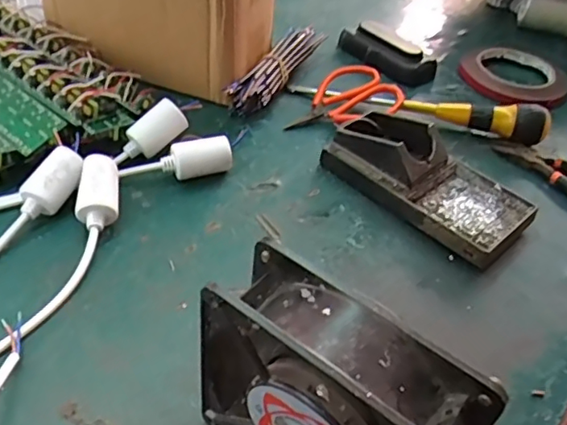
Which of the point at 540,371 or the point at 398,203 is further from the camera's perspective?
the point at 398,203

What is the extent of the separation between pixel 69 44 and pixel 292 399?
0.41 metres

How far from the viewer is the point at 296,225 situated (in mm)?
428

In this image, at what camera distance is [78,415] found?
307mm

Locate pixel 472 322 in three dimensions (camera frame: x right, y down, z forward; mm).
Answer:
(126, 73, 379)

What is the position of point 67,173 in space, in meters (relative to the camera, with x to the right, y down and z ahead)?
(-0.152, -0.028, 0.404)

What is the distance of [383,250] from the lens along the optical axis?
1.368 feet

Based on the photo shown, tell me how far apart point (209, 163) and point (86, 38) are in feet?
0.64

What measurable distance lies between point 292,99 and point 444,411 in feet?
1.27

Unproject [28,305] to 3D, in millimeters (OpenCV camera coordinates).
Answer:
(-155, 57, 349)

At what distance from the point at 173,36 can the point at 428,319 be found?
0.32 meters

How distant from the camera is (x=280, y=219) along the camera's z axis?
0.43 m

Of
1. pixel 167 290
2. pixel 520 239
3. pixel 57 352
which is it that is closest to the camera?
pixel 57 352

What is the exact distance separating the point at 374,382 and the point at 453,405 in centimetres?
3.3

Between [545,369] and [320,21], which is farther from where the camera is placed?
[320,21]

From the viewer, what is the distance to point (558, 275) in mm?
416

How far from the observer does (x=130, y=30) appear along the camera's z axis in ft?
1.67

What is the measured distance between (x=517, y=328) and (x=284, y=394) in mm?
211

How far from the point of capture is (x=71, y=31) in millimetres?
528

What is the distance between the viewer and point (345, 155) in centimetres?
46.7

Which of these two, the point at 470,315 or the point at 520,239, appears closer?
the point at 470,315

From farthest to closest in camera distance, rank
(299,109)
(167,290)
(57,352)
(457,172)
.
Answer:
(299,109) → (457,172) → (167,290) → (57,352)

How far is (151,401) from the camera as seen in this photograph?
0.32 meters
